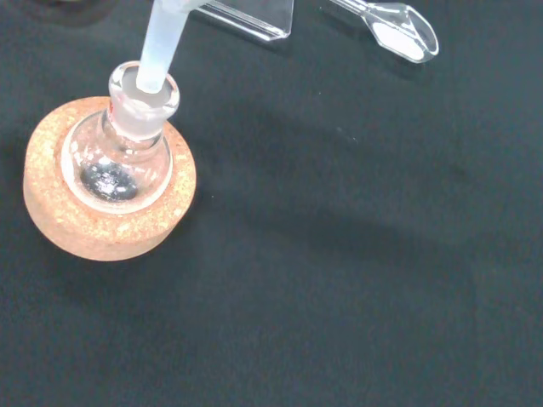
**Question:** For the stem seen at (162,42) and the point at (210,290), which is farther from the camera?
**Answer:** Looks like the point at (210,290).

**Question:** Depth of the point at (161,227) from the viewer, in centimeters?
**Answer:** The depth is 24.7 cm.

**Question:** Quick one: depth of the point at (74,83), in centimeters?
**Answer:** The camera is 29.1 cm from the point at (74,83).

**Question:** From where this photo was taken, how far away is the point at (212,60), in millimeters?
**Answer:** Roughly 341 mm.

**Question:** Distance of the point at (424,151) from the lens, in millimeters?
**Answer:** 396 mm, roughly.

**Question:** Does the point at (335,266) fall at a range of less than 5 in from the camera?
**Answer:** no

